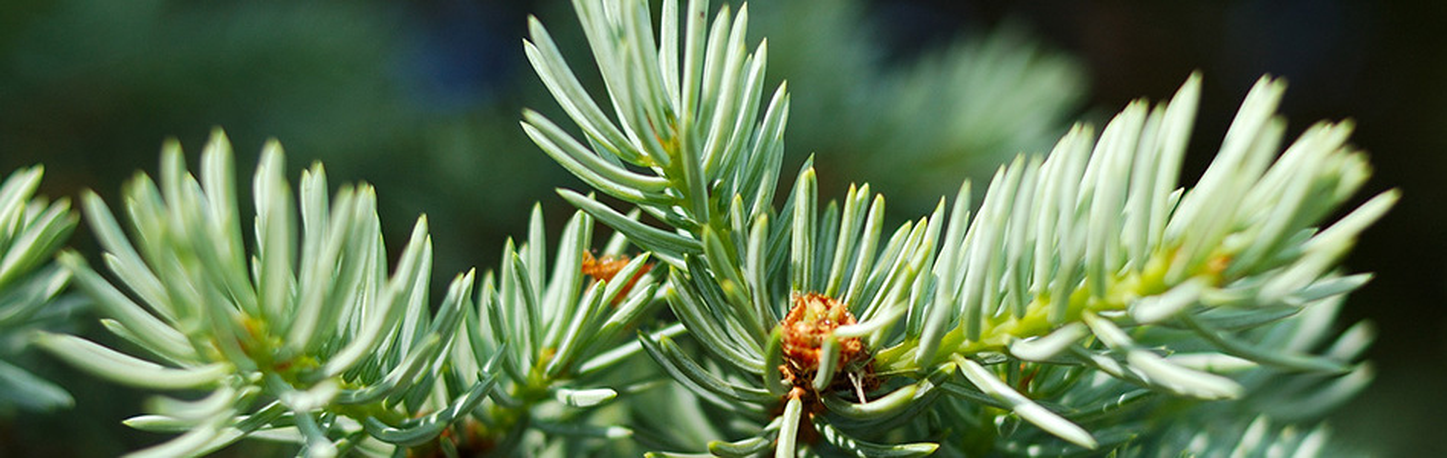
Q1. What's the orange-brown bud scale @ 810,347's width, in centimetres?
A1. 0.8 centimetres

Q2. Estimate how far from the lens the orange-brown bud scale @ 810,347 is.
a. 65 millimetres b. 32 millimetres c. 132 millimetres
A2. c

